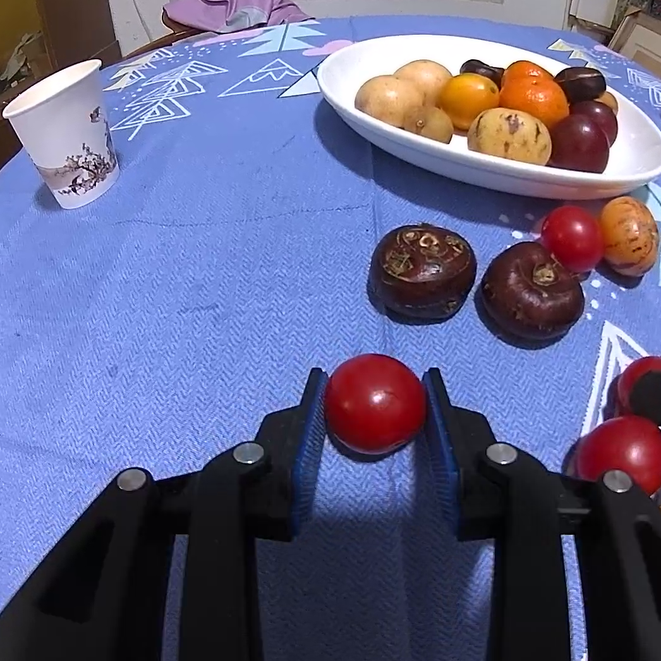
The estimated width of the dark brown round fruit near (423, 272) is 3.9cm.
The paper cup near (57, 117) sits 15.2cm from the camera.
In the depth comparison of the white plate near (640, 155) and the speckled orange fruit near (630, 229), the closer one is the speckled orange fruit.
